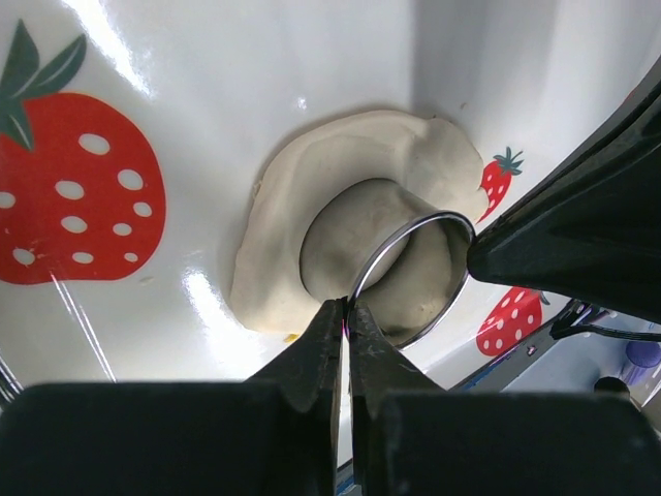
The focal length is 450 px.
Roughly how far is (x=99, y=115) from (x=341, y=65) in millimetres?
67

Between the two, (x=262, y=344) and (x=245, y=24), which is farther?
(x=262, y=344)

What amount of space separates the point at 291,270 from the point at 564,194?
0.091 meters

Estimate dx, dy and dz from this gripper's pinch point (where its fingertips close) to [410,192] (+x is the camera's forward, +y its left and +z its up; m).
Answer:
(0.016, -0.025, 0.041)

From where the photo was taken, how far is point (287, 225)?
14.6 centimetres

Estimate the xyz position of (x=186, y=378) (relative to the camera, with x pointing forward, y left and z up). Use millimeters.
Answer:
(161, 52, -47)

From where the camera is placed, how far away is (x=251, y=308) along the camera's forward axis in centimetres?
15.5

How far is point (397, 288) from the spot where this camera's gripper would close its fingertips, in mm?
42

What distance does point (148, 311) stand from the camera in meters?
0.137

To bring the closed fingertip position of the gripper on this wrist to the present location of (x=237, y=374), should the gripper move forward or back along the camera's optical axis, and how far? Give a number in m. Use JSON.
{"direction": "forward", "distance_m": 0.027}

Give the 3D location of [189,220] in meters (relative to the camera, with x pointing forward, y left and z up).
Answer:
(0.129, 0.040, 0.008)

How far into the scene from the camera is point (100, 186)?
111mm

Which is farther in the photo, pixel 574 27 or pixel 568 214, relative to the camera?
pixel 574 27

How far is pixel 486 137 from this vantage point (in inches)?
7.55

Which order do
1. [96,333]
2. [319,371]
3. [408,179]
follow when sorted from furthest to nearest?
[408,179], [96,333], [319,371]

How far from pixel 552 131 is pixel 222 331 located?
0.186 metres

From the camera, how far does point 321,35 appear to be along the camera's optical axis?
0.405 feet

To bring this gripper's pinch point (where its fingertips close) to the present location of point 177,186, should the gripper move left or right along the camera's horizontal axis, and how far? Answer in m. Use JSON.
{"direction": "left", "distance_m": 0.046}

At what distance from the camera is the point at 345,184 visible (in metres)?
0.154

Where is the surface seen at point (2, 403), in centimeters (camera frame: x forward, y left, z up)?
(12.8, 9.2, -4.4)

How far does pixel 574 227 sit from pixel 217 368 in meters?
0.133

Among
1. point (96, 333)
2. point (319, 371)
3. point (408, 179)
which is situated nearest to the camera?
point (319, 371)

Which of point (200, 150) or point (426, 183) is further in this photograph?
point (426, 183)

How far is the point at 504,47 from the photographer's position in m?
0.168

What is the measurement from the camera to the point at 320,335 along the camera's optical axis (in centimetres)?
10.7

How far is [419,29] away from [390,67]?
0.050 feet

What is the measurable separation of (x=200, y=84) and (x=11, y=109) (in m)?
0.040
